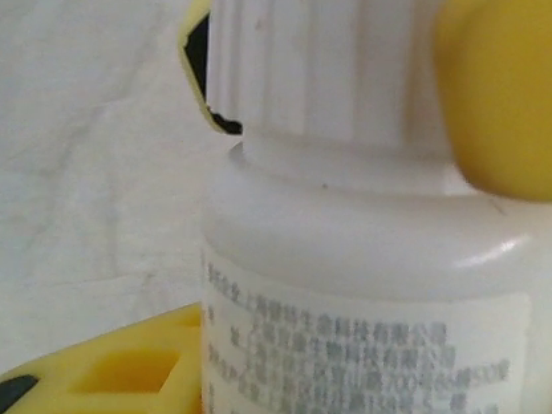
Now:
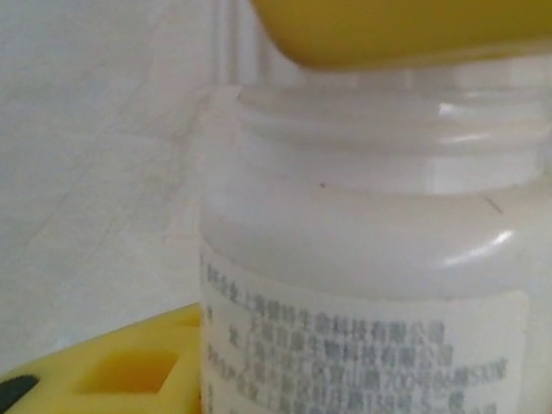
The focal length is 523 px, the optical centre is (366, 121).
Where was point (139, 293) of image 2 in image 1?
out of view
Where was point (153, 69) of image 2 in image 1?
[20, 96]
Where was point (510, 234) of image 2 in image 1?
moved
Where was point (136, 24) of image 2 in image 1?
[1, 45]
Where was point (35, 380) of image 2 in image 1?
on the gripper
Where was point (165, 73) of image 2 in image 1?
[35, 101]
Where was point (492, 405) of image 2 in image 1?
moved
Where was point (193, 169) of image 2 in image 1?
[64, 207]
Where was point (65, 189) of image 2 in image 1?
out of view
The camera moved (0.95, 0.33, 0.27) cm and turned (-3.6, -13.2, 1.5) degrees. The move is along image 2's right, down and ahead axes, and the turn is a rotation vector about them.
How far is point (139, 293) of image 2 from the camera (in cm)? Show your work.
Match in image 1: out of view, so can't triangulate
Depth by eye ≈ 27.9 cm
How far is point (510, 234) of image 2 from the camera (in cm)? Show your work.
Match in image 1: it moved, so can't triangulate
Depth by eye ≈ 5.0 cm
